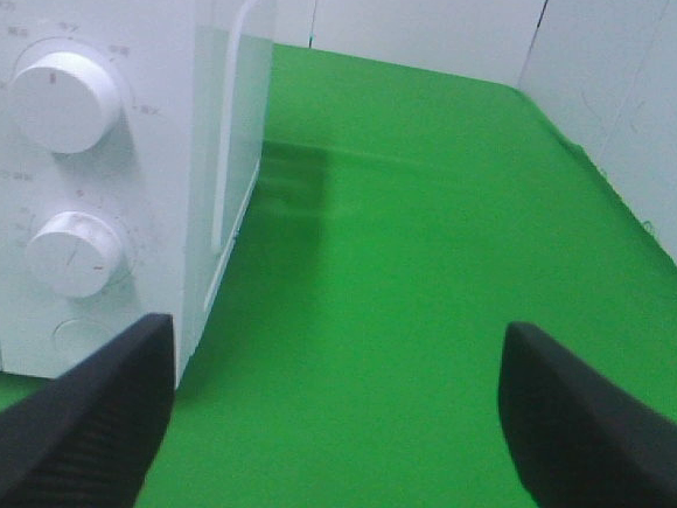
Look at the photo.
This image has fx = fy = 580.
* **gripper advance to level with the bigger white knob at (65, 104):** 124 mm
* **the bigger white knob at (65, 104) sideways distance from gripper:** 104 mm left
* **the bigger white knob at (65, 104) vertical misalignment, end effector frame:** 28 mm up
